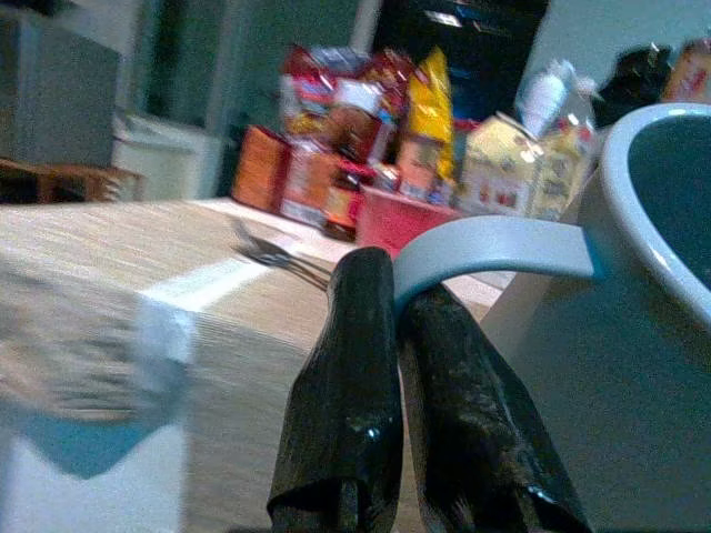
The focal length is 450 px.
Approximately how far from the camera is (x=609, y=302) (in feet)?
0.268

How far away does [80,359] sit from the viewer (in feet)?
0.885

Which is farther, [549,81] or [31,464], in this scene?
[549,81]

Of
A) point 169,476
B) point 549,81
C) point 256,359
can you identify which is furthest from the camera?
point 549,81

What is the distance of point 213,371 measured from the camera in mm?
266

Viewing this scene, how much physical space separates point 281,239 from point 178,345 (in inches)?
10.67

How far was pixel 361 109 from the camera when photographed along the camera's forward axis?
64.1cm

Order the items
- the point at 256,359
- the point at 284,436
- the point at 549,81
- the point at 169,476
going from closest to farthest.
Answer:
1. the point at 284,436
2. the point at 256,359
3. the point at 169,476
4. the point at 549,81

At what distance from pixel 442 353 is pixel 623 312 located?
37 mm

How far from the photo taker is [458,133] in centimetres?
67.3

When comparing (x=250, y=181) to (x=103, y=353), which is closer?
(x=103, y=353)

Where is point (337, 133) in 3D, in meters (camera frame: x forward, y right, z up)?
(0.668, -0.030, 0.188)

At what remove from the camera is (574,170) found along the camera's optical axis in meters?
0.544

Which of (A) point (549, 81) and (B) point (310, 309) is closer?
(B) point (310, 309)

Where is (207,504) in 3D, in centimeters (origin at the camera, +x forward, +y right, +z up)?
(30.2, -10.1, -16.5)

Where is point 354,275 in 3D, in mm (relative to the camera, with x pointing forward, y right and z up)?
(81, 0, -3)

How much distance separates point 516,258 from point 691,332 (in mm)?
28

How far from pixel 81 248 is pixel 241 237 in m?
0.179

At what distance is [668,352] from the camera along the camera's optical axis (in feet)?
0.244

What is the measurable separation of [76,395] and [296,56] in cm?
57.7

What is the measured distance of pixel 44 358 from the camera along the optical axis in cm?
27.2

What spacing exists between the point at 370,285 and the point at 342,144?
623 mm

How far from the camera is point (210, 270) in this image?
0.342 meters
